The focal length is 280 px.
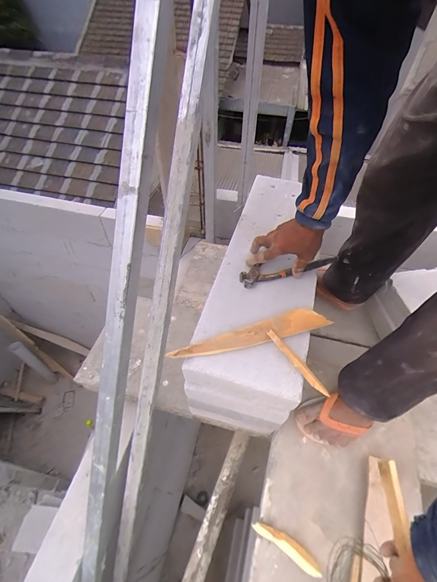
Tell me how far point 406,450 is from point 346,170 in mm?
604

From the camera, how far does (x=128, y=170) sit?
1.339 feet

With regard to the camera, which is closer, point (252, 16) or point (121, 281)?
point (121, 281)

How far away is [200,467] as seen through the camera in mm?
2489

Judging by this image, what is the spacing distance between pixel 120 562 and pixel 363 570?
0.66 m

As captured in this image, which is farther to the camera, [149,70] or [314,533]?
[314,533]

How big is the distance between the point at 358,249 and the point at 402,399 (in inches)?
14.40

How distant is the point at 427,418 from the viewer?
71.2cm

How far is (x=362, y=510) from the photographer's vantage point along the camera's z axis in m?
0.54

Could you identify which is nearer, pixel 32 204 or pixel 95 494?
pixel 95 494

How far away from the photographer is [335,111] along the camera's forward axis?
0.36 metres

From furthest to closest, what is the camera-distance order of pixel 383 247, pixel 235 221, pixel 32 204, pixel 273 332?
pixel 32 204, pixel 235 221, pixel 383 247, pixel 273 332

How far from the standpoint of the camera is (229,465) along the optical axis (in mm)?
686

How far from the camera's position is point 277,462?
0.59 meters

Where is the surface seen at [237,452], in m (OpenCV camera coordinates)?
(0.047, 0.403, 0.702)

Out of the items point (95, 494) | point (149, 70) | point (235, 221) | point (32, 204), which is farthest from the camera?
point (32, 204)

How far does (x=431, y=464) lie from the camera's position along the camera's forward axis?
0.65 metres

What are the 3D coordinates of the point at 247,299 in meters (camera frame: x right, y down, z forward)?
(0.058, 0.016, 0.558)

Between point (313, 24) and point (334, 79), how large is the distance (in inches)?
2.35

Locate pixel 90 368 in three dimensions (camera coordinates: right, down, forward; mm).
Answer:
(-353, 212, 772)

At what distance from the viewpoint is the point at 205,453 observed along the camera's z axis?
255.8cm

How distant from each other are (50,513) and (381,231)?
239.0cm

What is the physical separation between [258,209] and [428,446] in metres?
0.71
